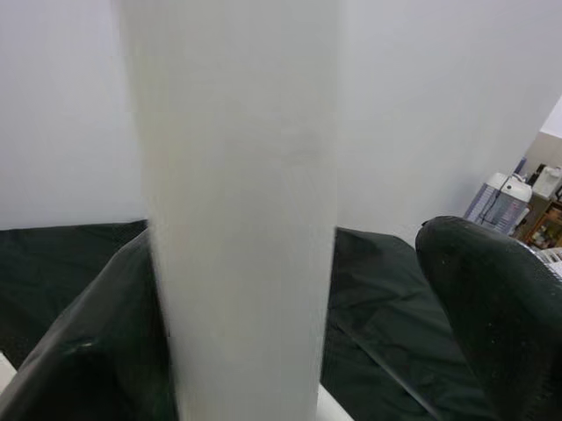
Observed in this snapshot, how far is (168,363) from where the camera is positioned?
66mm

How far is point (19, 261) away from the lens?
439 mm

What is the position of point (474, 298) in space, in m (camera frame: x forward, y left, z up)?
(0.072, -0.038, -0.018)

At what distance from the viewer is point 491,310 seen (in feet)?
0.219

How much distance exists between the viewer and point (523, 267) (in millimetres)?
65

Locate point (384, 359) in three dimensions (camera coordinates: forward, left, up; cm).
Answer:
(54.5, -15.2, -23.0)

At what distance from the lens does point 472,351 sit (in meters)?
0.074

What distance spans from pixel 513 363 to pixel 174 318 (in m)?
0.064

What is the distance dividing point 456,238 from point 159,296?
65 mm

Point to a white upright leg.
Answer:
(241, 210)

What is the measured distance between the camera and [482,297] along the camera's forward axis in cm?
6.9

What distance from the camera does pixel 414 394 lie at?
0.496m

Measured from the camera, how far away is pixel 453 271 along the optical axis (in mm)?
80

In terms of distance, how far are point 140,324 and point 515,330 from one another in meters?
0.065

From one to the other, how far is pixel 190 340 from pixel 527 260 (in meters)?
0.066
